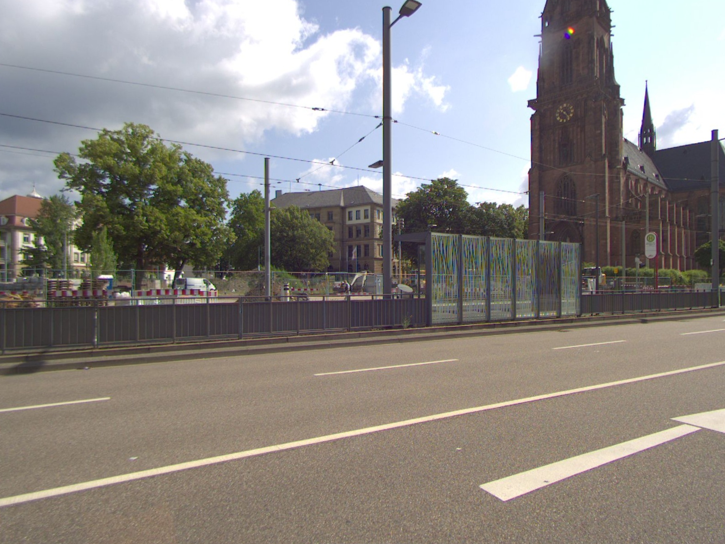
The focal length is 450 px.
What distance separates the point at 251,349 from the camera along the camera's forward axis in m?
9.81

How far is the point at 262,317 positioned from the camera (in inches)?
418

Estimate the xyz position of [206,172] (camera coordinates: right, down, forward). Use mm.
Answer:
(-23451, -14431, 68211)

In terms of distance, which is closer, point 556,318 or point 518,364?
point 518,364

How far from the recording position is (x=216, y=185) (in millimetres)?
67057

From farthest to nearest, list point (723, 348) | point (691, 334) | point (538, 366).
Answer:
point (691, 334) > point (723, 348) > point (538, 366)

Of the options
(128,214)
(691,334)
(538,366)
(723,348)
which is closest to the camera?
(538,366)

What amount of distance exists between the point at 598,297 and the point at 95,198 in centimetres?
5259

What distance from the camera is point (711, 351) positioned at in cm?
881

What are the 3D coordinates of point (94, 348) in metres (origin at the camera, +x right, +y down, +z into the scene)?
(-5.21, 1.43, 8.77)

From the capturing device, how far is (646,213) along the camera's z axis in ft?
253

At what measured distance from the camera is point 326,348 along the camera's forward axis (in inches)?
391

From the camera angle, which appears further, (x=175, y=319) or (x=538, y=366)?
(x=175, y=319)

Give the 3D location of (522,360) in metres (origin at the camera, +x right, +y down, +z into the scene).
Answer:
(2.89, 1.53, 8.06)

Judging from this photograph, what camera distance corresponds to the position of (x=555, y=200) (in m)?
79.4

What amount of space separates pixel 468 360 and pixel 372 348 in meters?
2.33

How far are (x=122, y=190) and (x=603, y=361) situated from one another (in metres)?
66.8

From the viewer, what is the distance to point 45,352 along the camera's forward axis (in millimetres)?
8354

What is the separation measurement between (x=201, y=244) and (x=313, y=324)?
5549cm

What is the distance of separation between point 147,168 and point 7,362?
51.5 metres

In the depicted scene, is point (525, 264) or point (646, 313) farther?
point (646, 313)

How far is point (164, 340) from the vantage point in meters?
9.47

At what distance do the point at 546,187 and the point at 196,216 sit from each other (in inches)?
2318
